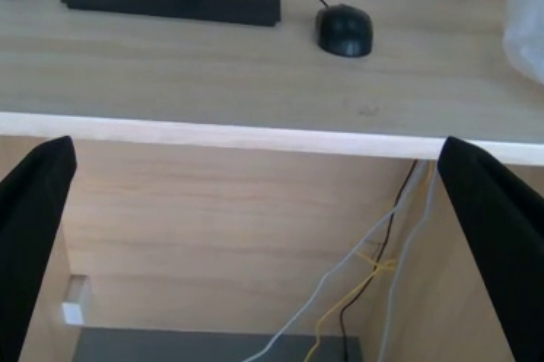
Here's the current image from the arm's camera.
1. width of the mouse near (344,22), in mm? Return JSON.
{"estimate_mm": 51}
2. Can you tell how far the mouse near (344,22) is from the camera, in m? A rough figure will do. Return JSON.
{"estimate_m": 0.45}
